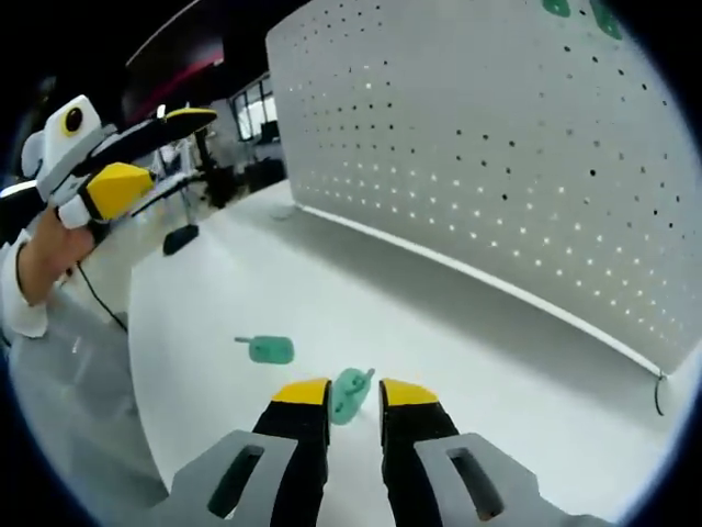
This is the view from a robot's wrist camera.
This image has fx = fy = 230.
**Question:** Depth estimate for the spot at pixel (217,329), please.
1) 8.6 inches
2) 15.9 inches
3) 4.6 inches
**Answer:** 1)

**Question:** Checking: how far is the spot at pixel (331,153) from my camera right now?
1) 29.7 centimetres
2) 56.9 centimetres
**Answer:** 1)

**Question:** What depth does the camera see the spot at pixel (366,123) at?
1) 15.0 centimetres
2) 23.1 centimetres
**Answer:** 2)

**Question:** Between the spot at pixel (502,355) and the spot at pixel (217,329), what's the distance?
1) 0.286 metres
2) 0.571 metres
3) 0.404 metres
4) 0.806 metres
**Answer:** 1)

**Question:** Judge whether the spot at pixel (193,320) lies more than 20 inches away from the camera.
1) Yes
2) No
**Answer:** 2)

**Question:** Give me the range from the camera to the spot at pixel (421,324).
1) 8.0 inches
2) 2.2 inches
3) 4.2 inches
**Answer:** 1)

